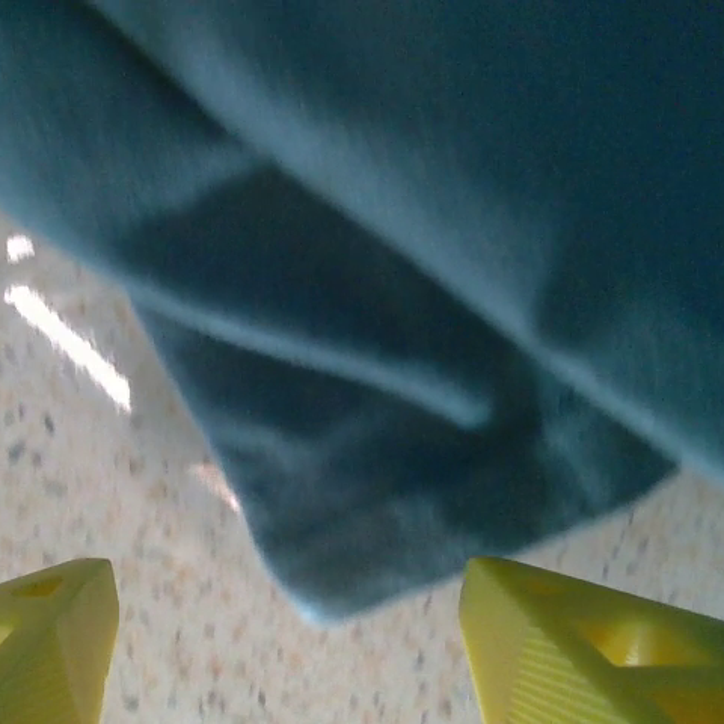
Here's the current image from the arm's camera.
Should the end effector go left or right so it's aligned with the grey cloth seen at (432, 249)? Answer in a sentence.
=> The side of the gripper that the grey cloth seen at (432, 249) is on is the right.
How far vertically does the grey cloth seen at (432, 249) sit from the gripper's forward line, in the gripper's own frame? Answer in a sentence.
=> In the wrist view, the vertical jog that puts the tool tip in line with the grey cloth seen at (432, 249) is 48 millimetres up.
